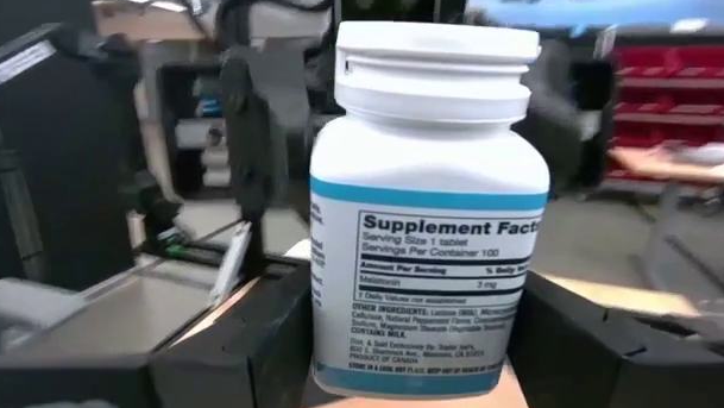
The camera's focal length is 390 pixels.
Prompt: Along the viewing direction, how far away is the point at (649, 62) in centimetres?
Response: Somewhere near 360 cm.

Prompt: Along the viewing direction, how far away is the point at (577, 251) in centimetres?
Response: Somewhere near 281 cm.

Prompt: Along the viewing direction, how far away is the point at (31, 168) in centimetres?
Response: Somewhere near 188 cm.

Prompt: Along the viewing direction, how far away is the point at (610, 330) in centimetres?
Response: Somewhere near 6 cm.

